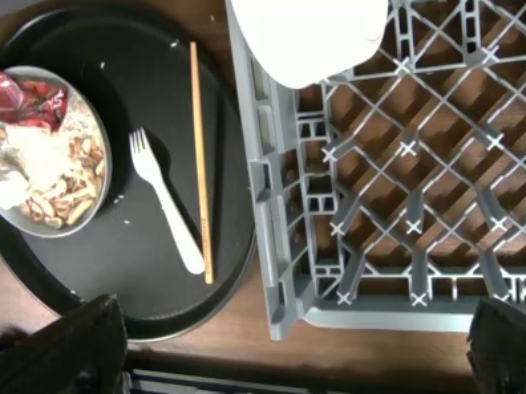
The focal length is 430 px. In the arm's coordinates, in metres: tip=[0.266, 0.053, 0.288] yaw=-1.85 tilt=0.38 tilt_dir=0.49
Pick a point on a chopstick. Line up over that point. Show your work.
Chopstick: at (193, 48)
Going straight down, the gripper lands at: (390, 151)
Error right in the picture ≈ -0.181 m
Error up in the picture ≈ 0.091 m
Picture right, in the arm's axes = (cos(yaw), sin(yaw)) = (cos(-1.85), sin(-1.85)) = (-0.276, -0.961)
Picture up, in the arm's axes = (-sin(yaw), cos(yaw)) = (0.961, -0.276)
Move = error right × picture right + error up × picture up = -0.181 × (-0.276, -0.961) + 0.091 × (0.961, -0.276) = (0.137, 0.149) m
Target = tip + move = (0.266, 0.053) + (0.137, 0.149) = (0.403, 0.202) m
Length of the move = √(0.137² + 0.149²) = 0.202 m
Already lined up (within 0.02 m)? 0.202 ≥ 0.02, so no
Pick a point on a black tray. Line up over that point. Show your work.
Black tray: at (113, 48)
Going straight down, the gripper lands at: (390, 151)
Error right in the picture ≈ -0.278 m
Error up in the picture ≈ 0.094 m
Picture right, in the arm's axes = (cos(yaw), sin(yaw)) = (cos(-1.85), sin(-1.85)) = (-0.276, -0.961)
Picture up, in the arm's axes = (-sin(yaw), cos(yaw)) = (0.961, -0.276)
Move = error right × picture right + error up × picture up = -0.278 × (-0.276, -0.961) + 0.094 × (0.961, -0.276) = (0.167, 0.241) m
Target = tip + move = (0.266, 0.053) + (0.167, 0.241) = (0.433, 0.294) m
Length of the move = √(0.167² + 0.241²) = 0.293 m
Already lined up (within 0.02 m)? 0.293 ≥ 0.02, so no
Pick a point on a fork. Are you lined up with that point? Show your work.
Fork: at (144, 158)
Going straight down, the gripper lands at: (390, 151)
Error right in the picture ≈ -0.246 m
Error up in the picture ≈ -0.016 m
Picture right, in the arm's axes = (cos(yaw), sin(yaw)) = (cos(-1.85), sin(-1.85)) = (-0.276, -0.961)
Picture up, in the arm's axes = (-sin(yaw), cos(yaw)) = (0.961, -0.276)
Move = error right × picture right + error up × picture up = -0.246 × (-0.276, -0.961) + (-0.016) × (0.961, -0.276) = (0.053, 0.241) m
Target = tip + move = (0.266, 0.053) + (0.053, 0.241) = (0.319, 0.294) m
Length of the move = √(0.053² + 0.241²) = 0.247 m
Lined up (within 0.02 m)? 0.247 ≥ 0.02, so no
